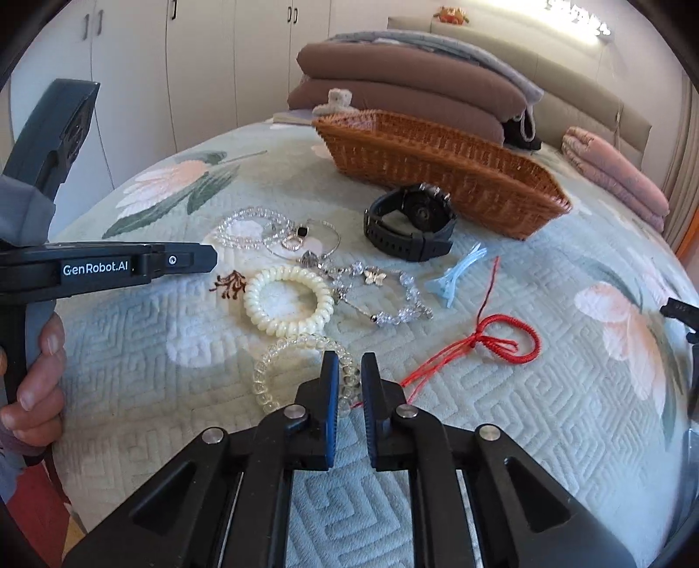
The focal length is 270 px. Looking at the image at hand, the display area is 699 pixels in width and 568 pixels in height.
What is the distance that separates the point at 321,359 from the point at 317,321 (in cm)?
2.4

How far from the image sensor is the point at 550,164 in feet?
2.215

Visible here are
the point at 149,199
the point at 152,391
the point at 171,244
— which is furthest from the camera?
the point at 149,199

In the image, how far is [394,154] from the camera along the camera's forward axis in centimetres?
23.0

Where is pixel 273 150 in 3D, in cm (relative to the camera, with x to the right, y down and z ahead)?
(-11.8, -21.8, 36.7)

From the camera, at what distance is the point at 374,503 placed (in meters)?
0.088

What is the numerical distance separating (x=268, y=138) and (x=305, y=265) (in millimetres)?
373

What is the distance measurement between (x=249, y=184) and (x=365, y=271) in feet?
0.618

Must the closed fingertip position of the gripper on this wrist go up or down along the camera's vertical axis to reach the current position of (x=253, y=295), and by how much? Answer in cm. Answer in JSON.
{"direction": "up", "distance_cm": 3.4}

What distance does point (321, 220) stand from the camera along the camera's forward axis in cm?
22.9

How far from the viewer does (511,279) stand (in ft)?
0.641

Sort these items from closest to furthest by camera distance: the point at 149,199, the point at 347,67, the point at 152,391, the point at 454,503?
the point at 454,503 < the point at 152,391 < the point at 149,199 < the point at 347,67

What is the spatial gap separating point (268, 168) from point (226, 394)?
29.0 cm

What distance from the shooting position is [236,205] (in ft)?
0.794

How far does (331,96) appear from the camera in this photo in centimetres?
50.3

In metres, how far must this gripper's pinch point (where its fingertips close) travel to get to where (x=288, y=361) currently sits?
0.033

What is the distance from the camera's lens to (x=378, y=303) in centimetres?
16.8

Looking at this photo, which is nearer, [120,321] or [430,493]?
[430,493]

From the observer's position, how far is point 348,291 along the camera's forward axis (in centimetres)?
17.3

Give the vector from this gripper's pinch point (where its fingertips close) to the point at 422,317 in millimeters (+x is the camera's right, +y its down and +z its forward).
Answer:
(44, -20, 32)

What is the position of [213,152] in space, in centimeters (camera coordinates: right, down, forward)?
(-23.1, -23.6, 37.4)

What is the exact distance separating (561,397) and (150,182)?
1.710ft

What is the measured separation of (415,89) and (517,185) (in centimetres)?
54.8

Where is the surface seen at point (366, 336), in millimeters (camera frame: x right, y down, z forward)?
(10, 26, 150)

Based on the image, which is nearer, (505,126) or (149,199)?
(149,199)

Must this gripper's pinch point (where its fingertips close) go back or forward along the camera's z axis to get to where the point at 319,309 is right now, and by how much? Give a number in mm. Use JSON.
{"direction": "forward", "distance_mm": 26}

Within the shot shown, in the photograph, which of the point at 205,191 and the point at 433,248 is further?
the point at 205,191
